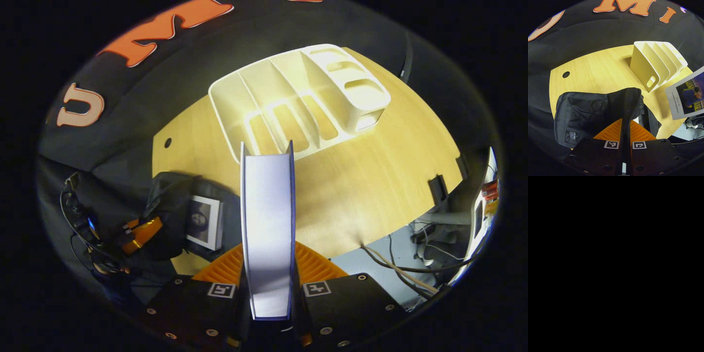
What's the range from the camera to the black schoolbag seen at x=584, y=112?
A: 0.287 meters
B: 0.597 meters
A
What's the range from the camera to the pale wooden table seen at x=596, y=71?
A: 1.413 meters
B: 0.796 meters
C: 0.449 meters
C
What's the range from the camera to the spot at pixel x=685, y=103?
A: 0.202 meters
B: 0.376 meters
A
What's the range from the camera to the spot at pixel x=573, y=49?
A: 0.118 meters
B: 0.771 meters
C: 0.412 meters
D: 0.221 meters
C
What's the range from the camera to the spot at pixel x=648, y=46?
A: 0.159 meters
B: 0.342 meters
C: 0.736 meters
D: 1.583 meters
B
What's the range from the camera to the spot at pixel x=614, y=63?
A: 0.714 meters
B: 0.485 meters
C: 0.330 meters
B
